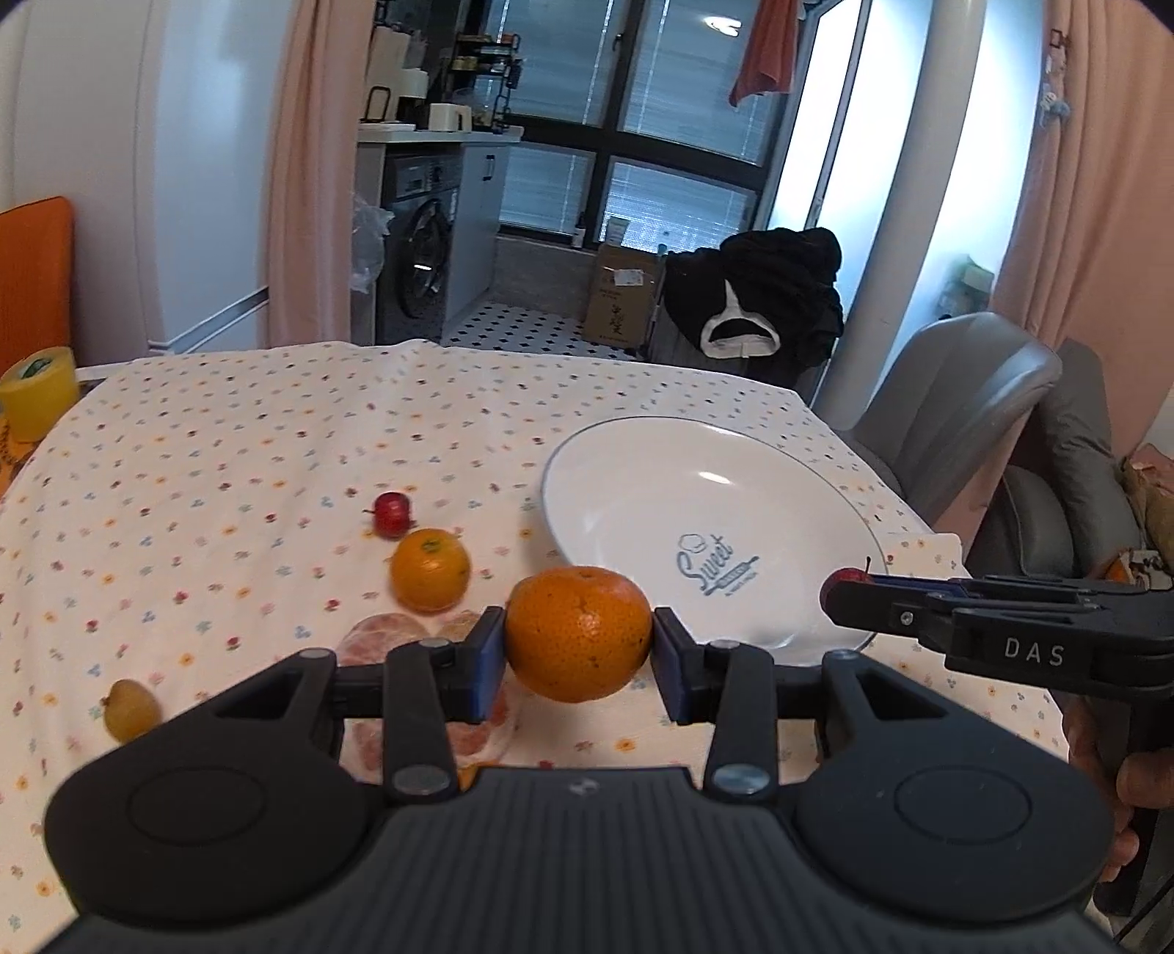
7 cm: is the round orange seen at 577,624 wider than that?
nope
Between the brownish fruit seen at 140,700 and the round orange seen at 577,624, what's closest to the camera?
the round orange
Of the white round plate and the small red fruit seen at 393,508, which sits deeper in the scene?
the white round plate
